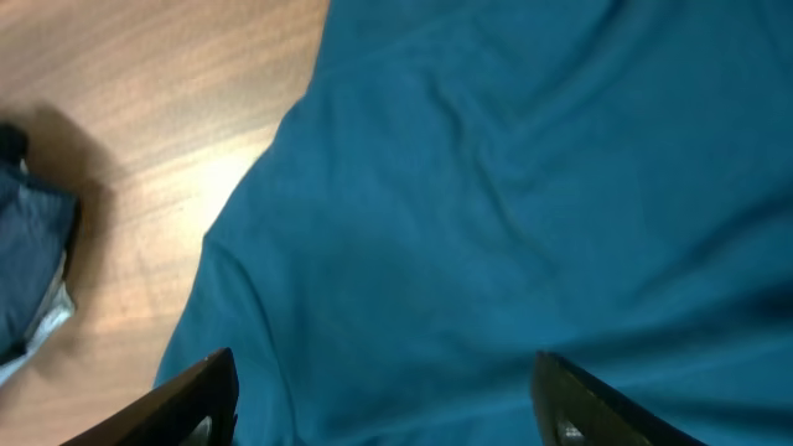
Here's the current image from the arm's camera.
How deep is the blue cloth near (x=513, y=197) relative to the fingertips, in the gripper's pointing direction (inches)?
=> about 7.8 in
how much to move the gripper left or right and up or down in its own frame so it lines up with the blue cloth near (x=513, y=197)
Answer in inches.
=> 3.3 in to the right, 1.3 in down
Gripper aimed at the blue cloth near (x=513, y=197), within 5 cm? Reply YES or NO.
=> NO
